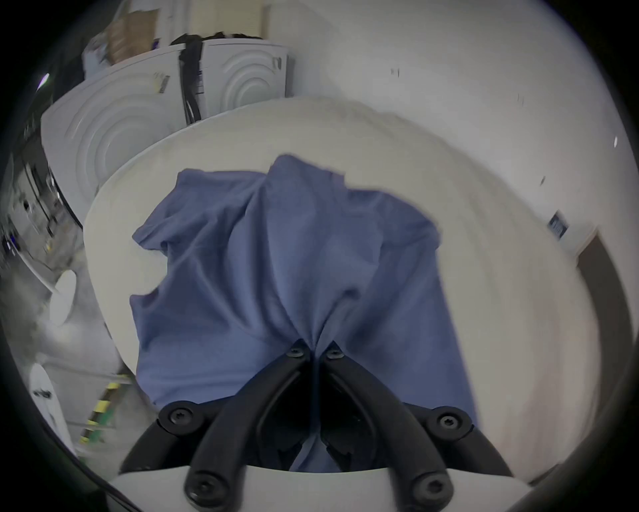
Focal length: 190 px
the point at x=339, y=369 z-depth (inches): 2.9
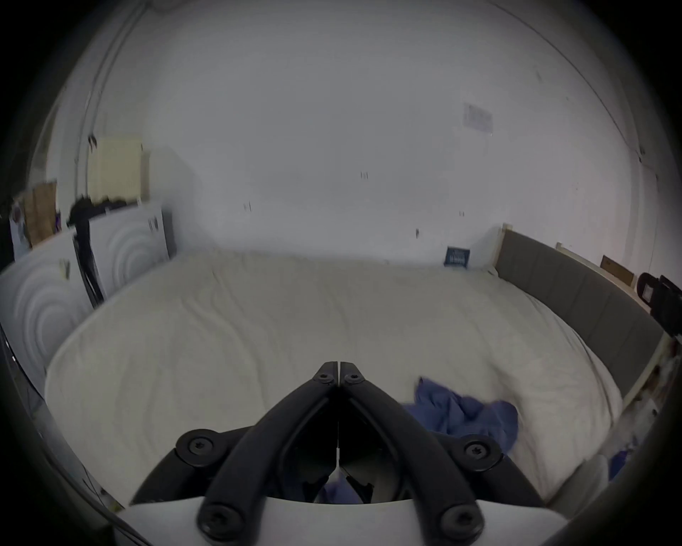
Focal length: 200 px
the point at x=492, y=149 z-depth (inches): 33.8
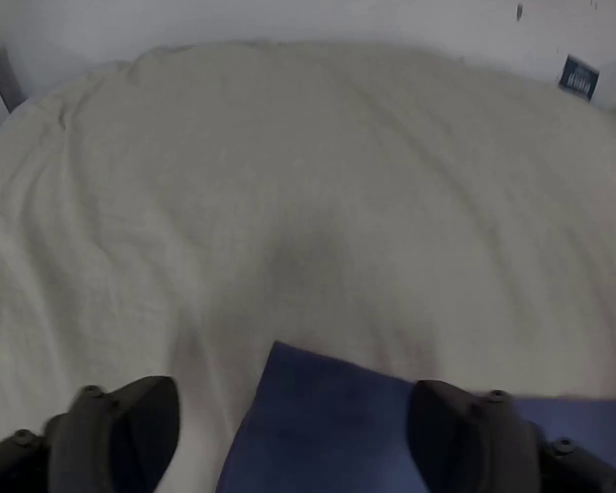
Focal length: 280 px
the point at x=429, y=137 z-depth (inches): 10.3
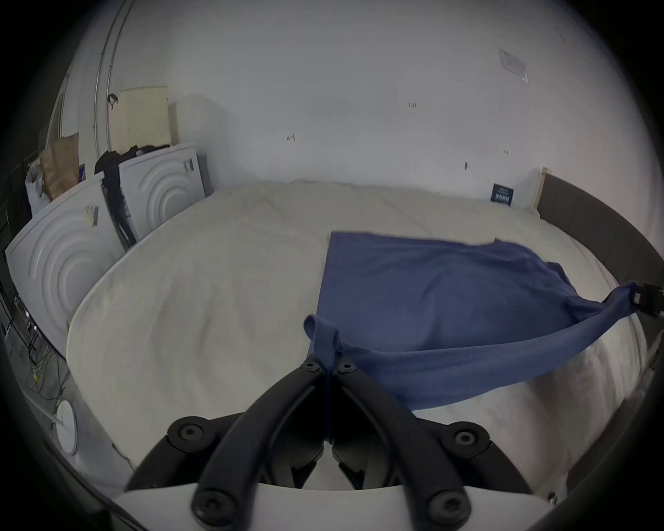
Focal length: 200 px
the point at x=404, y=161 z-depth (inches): 35.9
